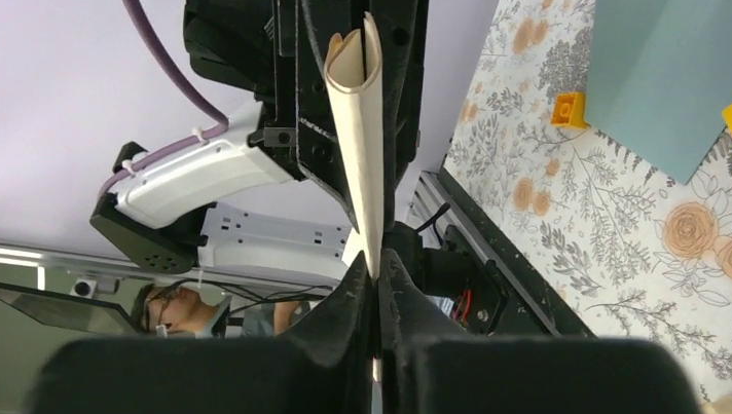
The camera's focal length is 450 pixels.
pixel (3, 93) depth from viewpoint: 721 mm
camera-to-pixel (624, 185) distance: 363 mm
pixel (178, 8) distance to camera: 697 mm
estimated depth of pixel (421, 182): 861 mm
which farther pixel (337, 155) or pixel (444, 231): Pixel (444, 231)
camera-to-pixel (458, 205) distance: 680 mm
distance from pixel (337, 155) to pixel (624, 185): 286 mm
